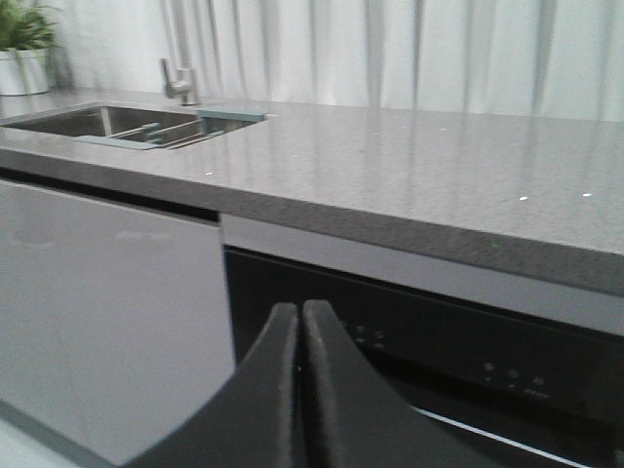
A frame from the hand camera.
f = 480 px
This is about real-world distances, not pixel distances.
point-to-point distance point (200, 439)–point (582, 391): 54.8cm
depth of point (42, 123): 122.5cm
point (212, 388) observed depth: 80.8cm
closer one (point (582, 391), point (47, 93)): point (582, 391)
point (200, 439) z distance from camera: 6.4cm
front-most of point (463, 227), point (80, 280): point (463, 227)
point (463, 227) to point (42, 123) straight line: 112.2cm
